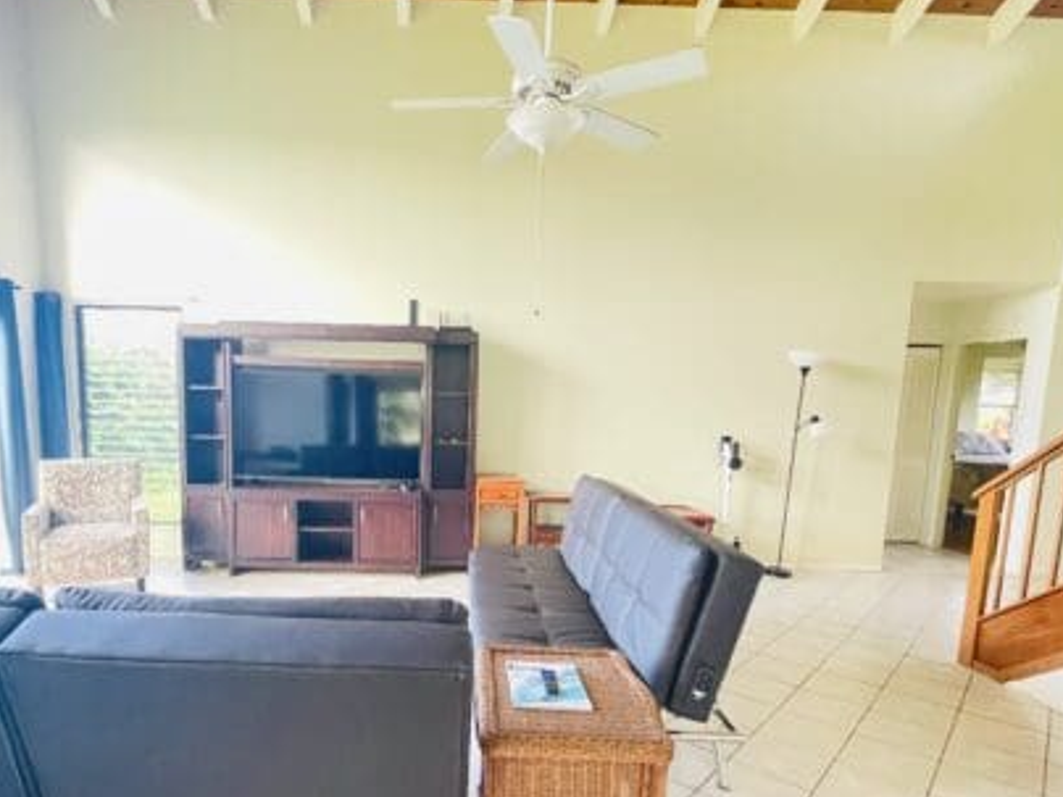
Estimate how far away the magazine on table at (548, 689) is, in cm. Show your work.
Opposite edges: (507, 684), (586, 688)
True size ≈ 21.3 cm
Size in pixels = sqrt((586 - 507)^2 + (688 - 684)^2) = 79 px
Focal length ≈ 630 px
Depth = focal length * true size / size in pixels = 630 * 21.3 / 79 = 169.9 cm
